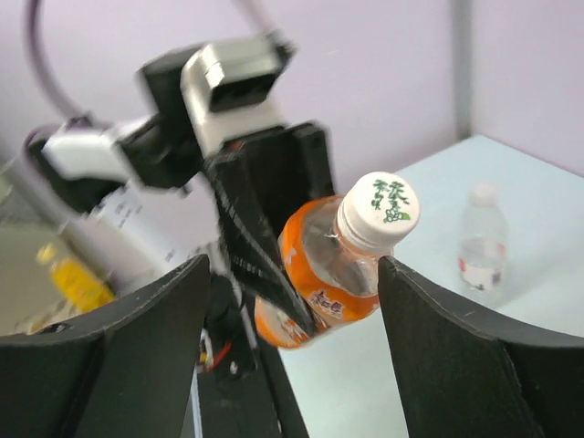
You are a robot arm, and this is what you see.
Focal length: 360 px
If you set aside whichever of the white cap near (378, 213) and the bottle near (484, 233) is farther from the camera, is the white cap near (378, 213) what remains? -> yes
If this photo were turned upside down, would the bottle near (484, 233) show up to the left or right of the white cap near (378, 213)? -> left
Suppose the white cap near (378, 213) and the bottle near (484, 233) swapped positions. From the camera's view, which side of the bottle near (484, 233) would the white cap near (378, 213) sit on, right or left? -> right
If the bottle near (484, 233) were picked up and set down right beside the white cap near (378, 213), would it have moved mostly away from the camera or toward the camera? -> toward the camera
